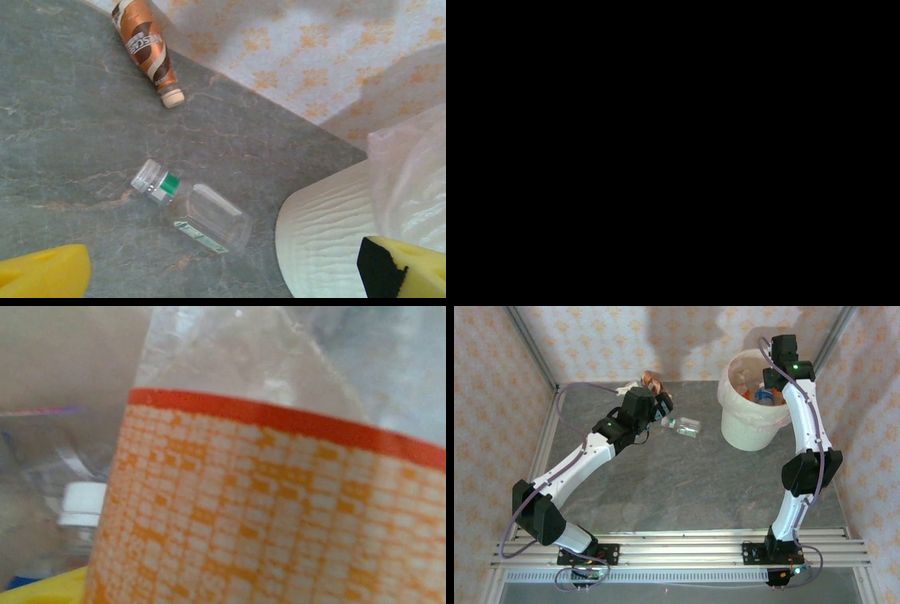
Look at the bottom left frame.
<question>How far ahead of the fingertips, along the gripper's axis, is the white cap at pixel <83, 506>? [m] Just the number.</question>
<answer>0.052</answer>
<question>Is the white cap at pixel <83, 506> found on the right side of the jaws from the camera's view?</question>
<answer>no</answer>
